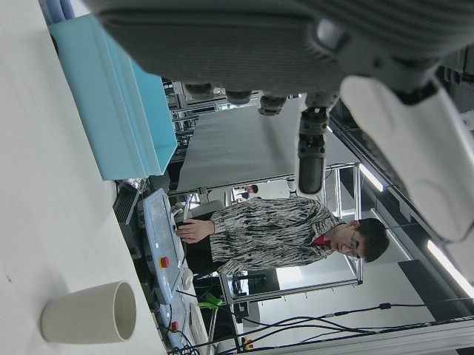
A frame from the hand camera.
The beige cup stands 10.7 cm high.
